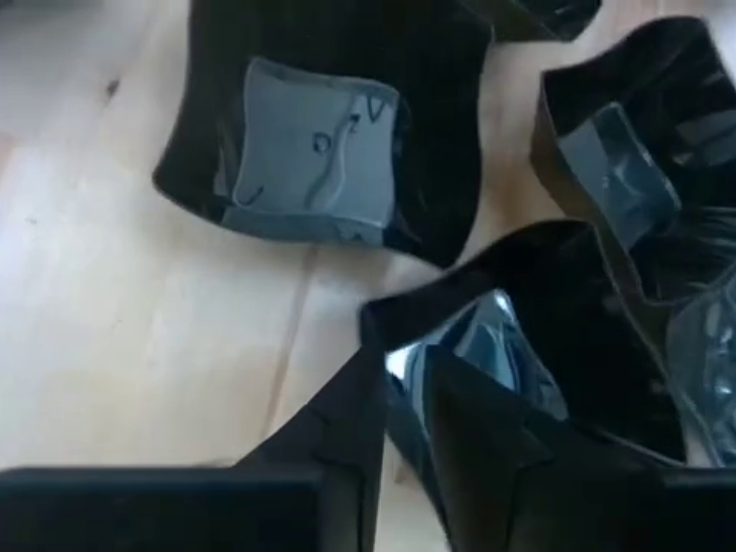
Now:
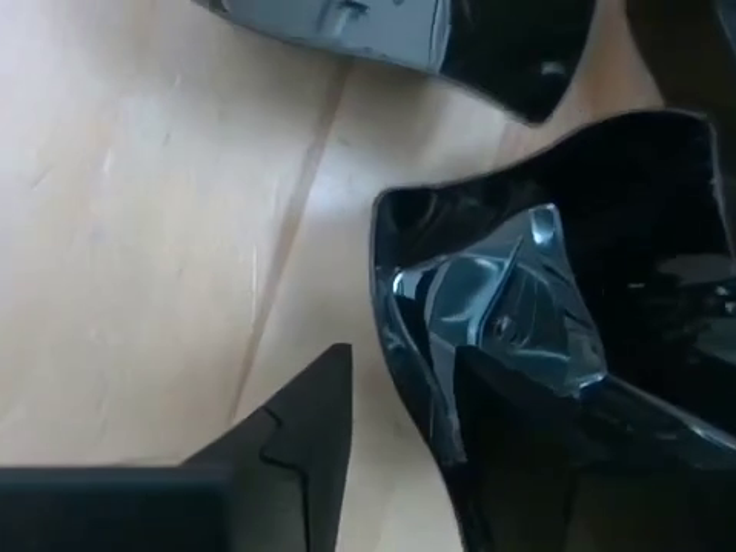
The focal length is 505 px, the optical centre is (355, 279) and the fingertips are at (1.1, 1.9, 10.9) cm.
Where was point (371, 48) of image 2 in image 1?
[332, 236]
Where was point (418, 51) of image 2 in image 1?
[363, 232]
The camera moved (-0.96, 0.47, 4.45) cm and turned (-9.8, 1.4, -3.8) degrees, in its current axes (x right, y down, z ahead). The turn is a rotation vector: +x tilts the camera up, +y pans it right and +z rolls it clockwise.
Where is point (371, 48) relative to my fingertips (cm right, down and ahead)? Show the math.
In image 1: (332, 236)
Lens distortion: small
Without the rotation = (332, 236) rotated by (9.8, -1.4, 3.8) degrees = (325, 145)
Parallax in y = 145 - 48 = 97 px
Pixels from centre = 145 - 279 = -134 px
Depth = (focal length × move down - pixels from centre × move ahead) / parallax = (505 × 0.47 - (-134) × 4.45) / 97 = (237.35 - (-596.3)) / 97 = 833.65 / 97 = 8.6 cm
Right of the camera = (x - centre x) × depth / focal length = (371 - 355) × 8.6 / 505 = 0.3 cm
Down from the camera = (y - centre y) × depth / focal length = (48 - 279) × 8.6 / 505 = -3.9 cm
From the fingertips = (right, down, depth) - fingertips = (0.3, -3.9, 8.6) - (1.1, 1.9, 10.9) = (-0.8, -5.8, -2.3) cm
Would the fingertips close on that exact spot? no
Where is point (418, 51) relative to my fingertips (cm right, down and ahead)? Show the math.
In image 1: (363, 232)
Lens distortion: small
Without the rotation = (363, 232) rotated by (9.8, -1.4, 3.8) degrees = (357, 143)
Parallax in y = 143 - 51 = 92 px
Pixels from centre = 143 - 279 = -136 px
Depth = (focal length × move down - pixels from centre × move ahead) / parallax = (505 × 0.47 - (-136) × 4.45) / 92 = (237.35 - (-605.2)) / 92 = 842.55 / 92 = 9.2 cm
Right of the camera = (x - centre x) × depth / focal length = (418 - 355) × 9.2 / 505 = 1.1 cm
Down from the camera = (y - centre y) × depth / focal length = (51 - 279) × 9.2 / 505 = -4.2 cm
From the fingertips = (right, down, depth) - fingertips = (1.1, -4.2, 9.2) - (1.1, 1.9, 10.9) = (0.0, -6.1, -1.7) cm
Would the fingertips close on that exact spot? no
